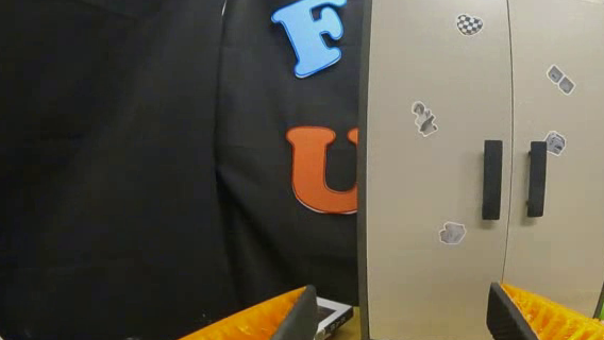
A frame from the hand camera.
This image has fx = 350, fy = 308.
How far from the camera would you say the tall beige two-door shoe cabinet at x=490, y=146 is?
=> 43.5 cm
Quick one: depth of point x=312, y=183?
=> 108.2 cm
How much deeper does point x=352, y=248 sit in the image than point x=374, y=155?
=> 56.5 cm
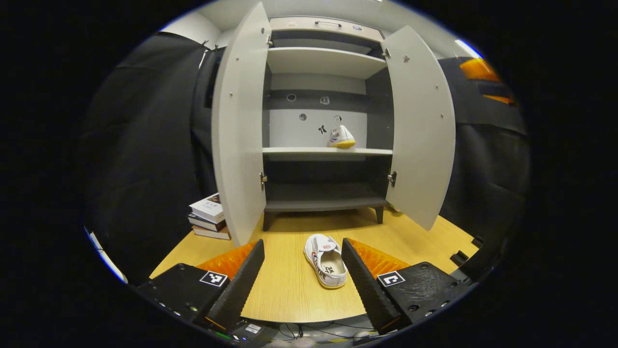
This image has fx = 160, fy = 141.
How far from the camera would you say point x=362, y=170 is?
=> 53.2 cm
Quick one: depth of point x=419, y=258?
=> 22.8 cm
How much deeper does point x=247, y=250 sit in the image than point x=400, y=274?
=> 5.1 cm
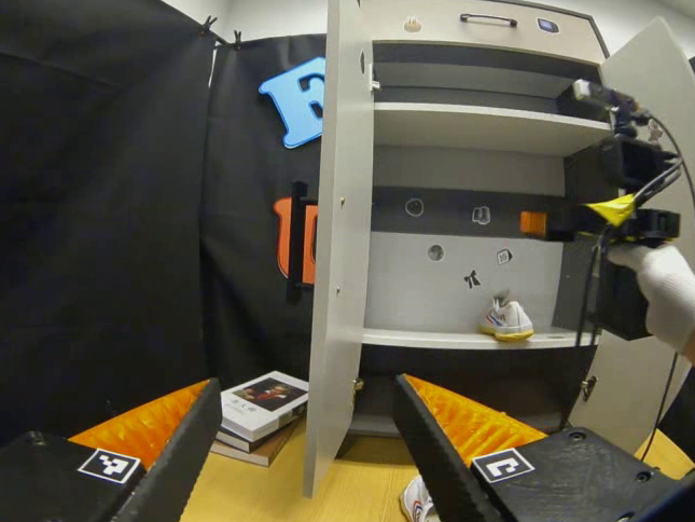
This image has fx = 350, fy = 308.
How far from the camera would you say point x=252, y=241 is?
=> 91.8 cm
Quick one: depth of point x=304, y=128?
=> 86.2 cm
How much deeper does point x=262, y=291 sit in the image than point x=421, y=215?
=> 43.2 cm
